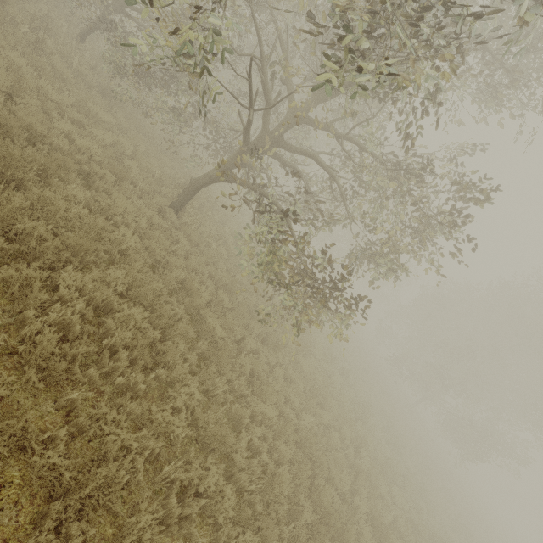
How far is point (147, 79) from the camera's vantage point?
10.5 m

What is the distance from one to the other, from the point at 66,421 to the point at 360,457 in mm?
10103

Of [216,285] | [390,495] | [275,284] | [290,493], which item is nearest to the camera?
[290,493]

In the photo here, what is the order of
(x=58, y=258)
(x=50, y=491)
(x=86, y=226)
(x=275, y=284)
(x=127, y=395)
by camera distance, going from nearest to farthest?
(x=50, y=491) < (x=127, y=395) < (x=58, y=258) < (x=86, y=226) < (x=275, y=284)

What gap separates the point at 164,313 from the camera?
559cm

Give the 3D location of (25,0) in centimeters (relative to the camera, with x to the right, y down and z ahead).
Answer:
(-850, -934, 936)

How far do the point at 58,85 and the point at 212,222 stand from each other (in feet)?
20.5

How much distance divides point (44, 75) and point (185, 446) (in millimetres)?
9801

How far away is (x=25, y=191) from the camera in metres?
5.03

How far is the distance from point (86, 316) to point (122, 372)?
1.08m

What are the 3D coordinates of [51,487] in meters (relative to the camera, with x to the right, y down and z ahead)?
(-2.33, 2.29, 2.88)

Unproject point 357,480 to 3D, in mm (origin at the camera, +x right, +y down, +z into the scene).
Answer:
(2671, 6487, 8422)

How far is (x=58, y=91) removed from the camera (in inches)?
286

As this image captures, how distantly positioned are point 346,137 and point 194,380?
806 centimetres

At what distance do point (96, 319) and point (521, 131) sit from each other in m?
12.2

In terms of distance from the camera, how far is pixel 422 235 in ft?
28.1

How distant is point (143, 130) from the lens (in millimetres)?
11352

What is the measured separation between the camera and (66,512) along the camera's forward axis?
2926 millimetres

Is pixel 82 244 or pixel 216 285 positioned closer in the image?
pixel 82 244

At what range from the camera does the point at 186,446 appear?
480 cm

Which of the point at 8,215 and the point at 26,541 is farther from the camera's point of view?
the point at 8,215

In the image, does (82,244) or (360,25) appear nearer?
(360,25)

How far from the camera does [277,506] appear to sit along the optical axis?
17.1 ft
